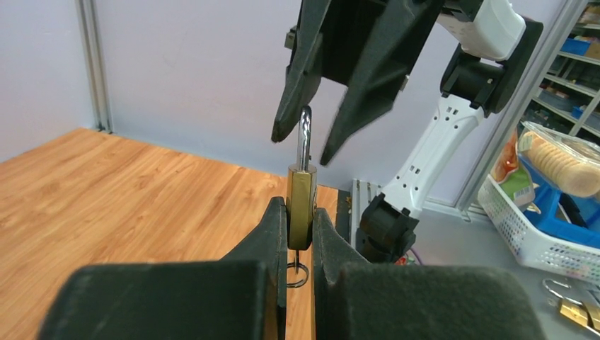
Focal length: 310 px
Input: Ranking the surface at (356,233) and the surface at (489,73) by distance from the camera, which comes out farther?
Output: The surface at (356,233).
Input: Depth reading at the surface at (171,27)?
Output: Around 724 millimeters.
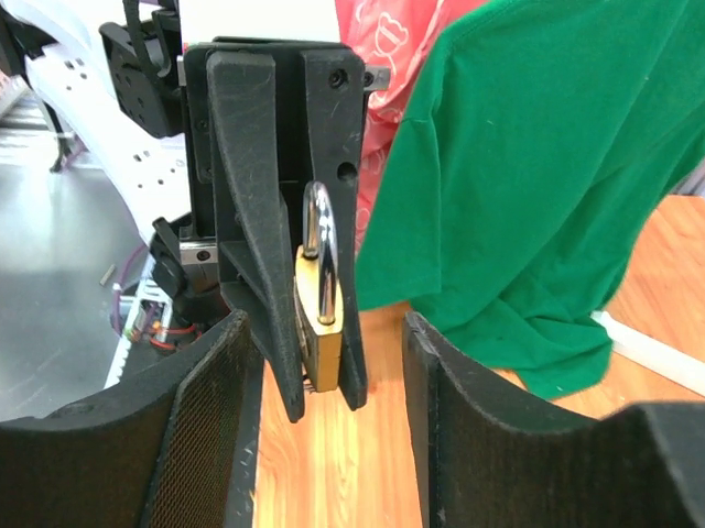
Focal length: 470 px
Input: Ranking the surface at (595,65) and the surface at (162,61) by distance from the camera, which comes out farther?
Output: The surface at (595,65).
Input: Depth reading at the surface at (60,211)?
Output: Around 629 millimeters.
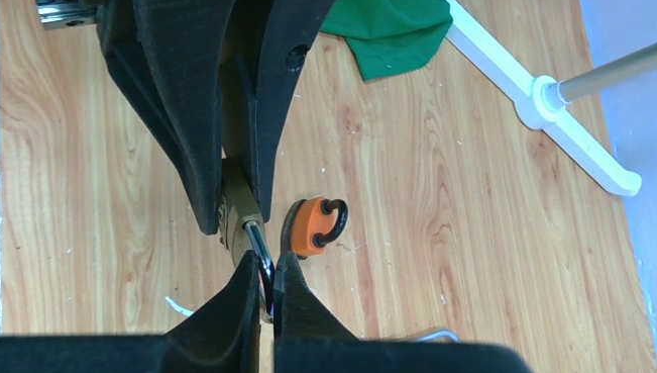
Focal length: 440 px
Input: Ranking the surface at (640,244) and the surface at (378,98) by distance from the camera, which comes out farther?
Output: The surface at (640,244).
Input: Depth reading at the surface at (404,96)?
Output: Around 445 millimeters.
